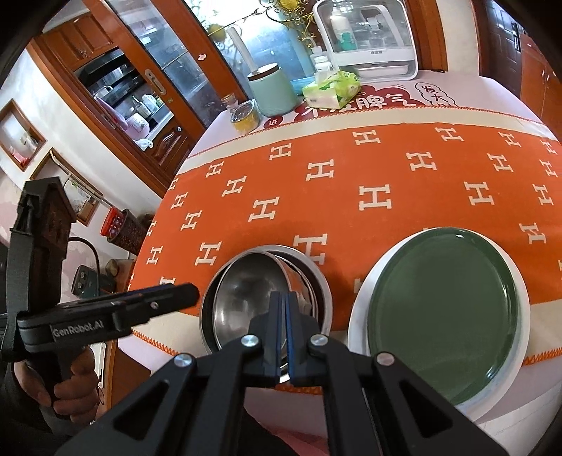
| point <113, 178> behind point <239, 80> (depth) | 48.9 cm. |
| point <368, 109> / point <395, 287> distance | 41.1 cm. |
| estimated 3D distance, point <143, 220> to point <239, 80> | 123.4 cm. |
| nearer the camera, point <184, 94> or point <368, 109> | Point <368, 109>. |
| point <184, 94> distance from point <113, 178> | 88.5 cm. |
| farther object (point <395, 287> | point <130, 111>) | Point <130, 111>. |
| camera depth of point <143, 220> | 137.0 cm. |
